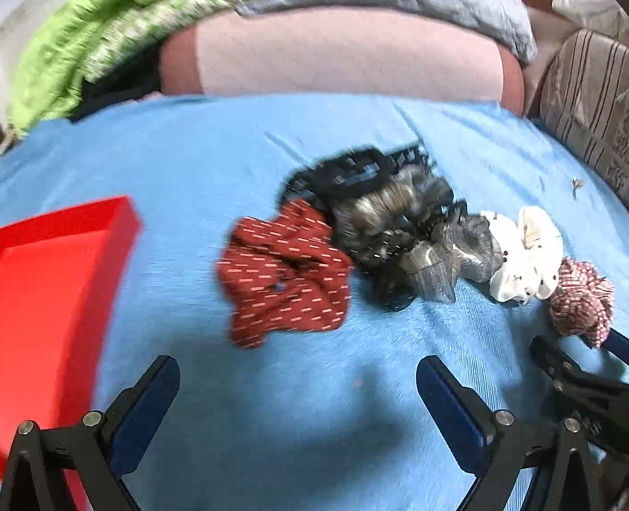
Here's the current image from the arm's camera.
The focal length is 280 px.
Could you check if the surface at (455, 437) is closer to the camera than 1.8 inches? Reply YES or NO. NO
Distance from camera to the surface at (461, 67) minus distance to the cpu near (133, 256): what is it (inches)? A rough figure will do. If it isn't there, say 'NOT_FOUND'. NOT_FOUND
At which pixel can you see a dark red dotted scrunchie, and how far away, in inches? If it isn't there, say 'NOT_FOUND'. (285, 278), 6 inches
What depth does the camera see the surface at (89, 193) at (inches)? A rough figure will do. 9 inches
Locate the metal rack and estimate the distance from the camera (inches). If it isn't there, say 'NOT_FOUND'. NOT_FOUND
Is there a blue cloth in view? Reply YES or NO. YES
